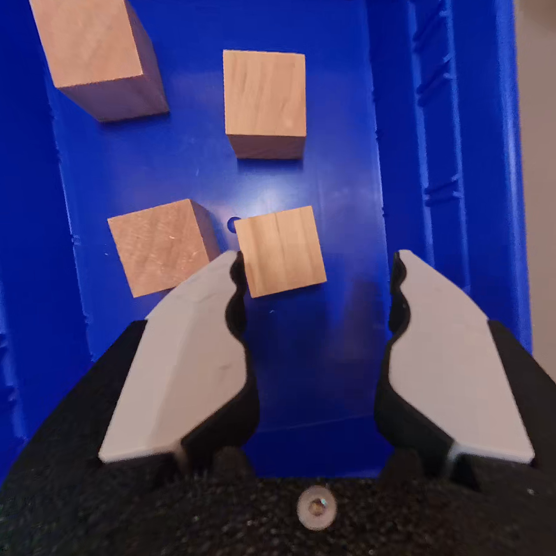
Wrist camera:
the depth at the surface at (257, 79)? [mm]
159 mm
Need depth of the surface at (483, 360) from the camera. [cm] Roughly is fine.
7 cm
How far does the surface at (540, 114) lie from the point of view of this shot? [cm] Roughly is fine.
20 cm
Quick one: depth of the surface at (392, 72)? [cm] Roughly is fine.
17 cm
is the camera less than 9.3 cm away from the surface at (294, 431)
no
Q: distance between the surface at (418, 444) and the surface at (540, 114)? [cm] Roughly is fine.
24 cm
